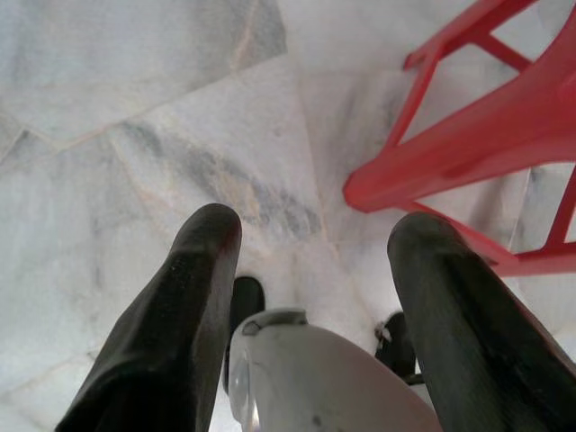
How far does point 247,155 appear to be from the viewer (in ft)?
2.148

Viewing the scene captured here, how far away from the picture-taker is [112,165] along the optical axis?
2.054 ft

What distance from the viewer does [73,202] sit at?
61.4 cm

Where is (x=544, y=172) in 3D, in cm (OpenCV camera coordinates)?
(51.8, -9.1, 73.6)

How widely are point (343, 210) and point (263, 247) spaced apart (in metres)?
0.160

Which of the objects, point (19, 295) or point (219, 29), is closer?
point (19, 295)

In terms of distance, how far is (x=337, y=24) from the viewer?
697mm

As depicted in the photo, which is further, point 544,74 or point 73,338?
point 73,338

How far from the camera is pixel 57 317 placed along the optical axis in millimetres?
597

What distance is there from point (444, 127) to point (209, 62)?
0.436 metres

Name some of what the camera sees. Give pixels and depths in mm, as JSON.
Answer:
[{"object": "marble floor", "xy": [135, 135], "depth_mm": 635}]

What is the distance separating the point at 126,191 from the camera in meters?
0.626

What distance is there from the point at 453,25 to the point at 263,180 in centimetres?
39.5

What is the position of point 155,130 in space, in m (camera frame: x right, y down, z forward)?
(-0.232, -0.152, 0.640)

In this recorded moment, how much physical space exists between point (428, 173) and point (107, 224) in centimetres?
51.0

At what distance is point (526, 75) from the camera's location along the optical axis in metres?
0.323

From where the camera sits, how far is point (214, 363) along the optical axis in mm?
73

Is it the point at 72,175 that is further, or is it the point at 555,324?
the point at 555,324
